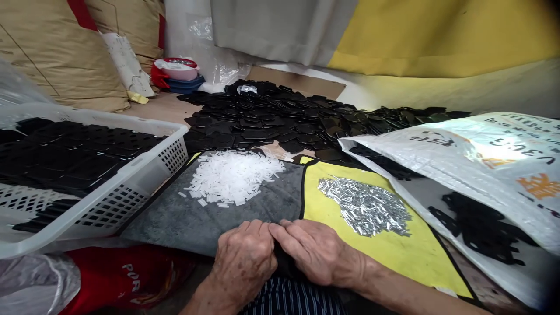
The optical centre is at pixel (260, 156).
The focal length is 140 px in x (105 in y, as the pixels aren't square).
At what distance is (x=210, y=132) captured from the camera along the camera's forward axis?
1.444ft

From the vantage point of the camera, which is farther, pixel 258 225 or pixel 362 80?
pixel 362 80

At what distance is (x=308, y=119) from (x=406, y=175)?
1.265 ft

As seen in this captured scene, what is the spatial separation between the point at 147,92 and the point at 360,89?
1.028 m

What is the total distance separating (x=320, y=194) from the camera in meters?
0.316

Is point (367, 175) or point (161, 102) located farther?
point (161, 102)

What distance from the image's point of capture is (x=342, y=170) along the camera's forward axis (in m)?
0.374

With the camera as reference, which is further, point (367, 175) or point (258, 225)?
point (367, 175)

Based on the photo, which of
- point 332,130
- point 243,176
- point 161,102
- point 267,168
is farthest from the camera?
point 161,102

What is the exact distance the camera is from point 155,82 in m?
0.645

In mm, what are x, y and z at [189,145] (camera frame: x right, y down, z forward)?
(-208, -44, 399)

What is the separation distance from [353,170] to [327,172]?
0.073 m

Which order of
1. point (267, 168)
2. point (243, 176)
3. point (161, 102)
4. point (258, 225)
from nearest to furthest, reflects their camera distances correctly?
point (258, 225), point (243, 176), point (267, 168), point (161, 102)

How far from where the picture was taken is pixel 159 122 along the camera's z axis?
0.300 meters

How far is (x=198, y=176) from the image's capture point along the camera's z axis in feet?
1.036

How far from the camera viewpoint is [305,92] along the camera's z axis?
2.496 feet

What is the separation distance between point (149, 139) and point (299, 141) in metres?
0.423

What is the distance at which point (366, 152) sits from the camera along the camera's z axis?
404 mm

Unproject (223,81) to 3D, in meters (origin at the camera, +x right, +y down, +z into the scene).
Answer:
(-0.190, -0.518, 0.707)

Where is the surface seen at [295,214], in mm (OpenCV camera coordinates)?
(69, 151, 265)

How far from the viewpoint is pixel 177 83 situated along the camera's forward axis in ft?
2.176

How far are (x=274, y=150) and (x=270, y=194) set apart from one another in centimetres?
19.4

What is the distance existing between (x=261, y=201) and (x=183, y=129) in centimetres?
26.1
